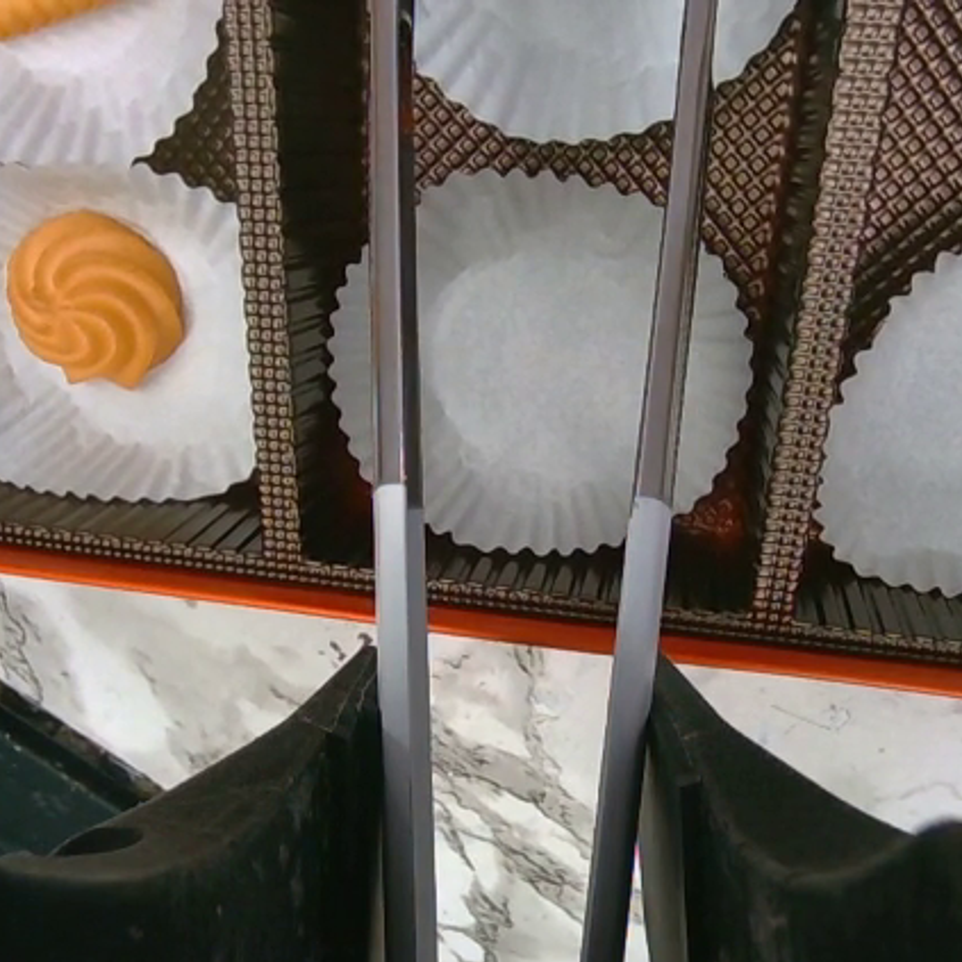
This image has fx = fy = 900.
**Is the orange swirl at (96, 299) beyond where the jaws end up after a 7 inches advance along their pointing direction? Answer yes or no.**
no

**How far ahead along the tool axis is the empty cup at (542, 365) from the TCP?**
3.4 inches

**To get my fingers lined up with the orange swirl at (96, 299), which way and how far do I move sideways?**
4.0 inches left

